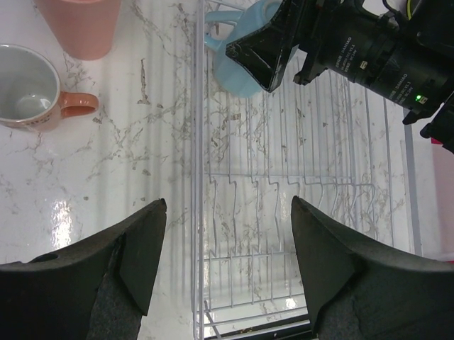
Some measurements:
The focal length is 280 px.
(1) how far forward must the claw go to be level with the upside-down salmon cup at (81, 24)
Solution: 18.3 centimeters
(2) how far forward must the claw go to be level with the pink-handled mug at (28, 88)
Solution: 18.1 centimeters
(3) Tell me whether the pink-handled mug at (28, 88) sits left of the fingers.
Solution: yep
(4) Sideways distance, fingertips to the upside-down salmon cup at (81, 24)?
Solution: left 13.4 centimeters
